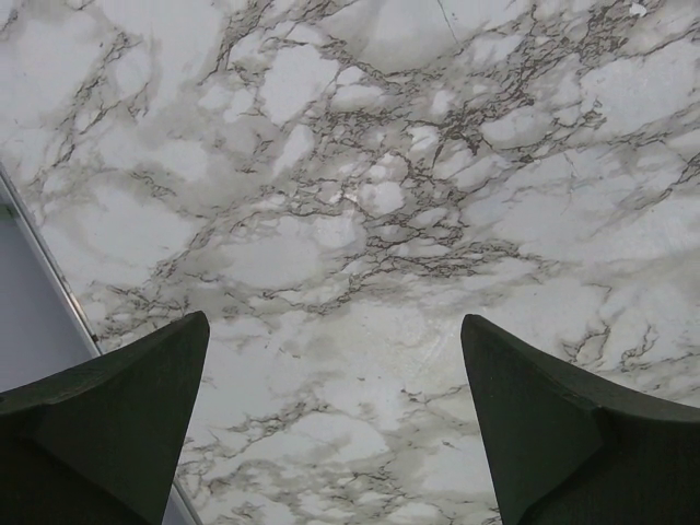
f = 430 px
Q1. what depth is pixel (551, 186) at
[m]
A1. 0.265

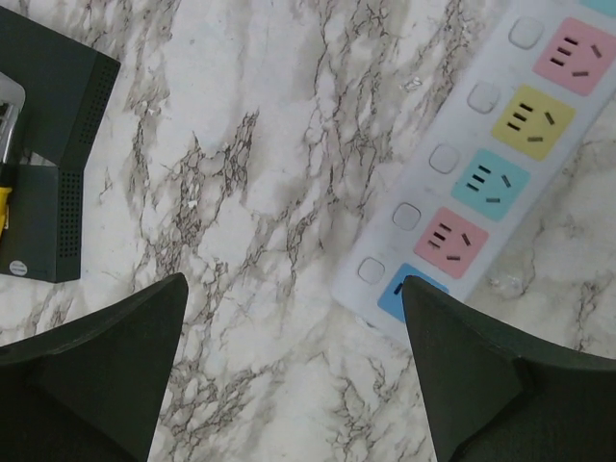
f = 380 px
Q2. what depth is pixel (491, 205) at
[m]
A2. 0.227

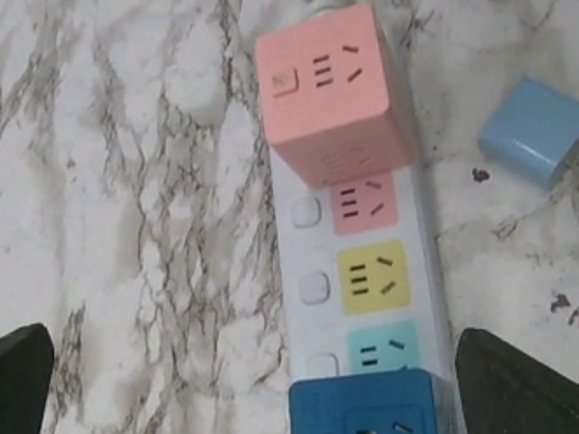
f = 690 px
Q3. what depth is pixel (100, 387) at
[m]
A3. 0.415

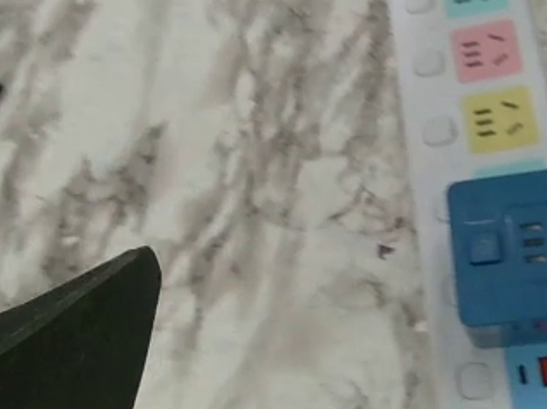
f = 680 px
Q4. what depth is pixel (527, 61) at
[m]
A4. 0.335

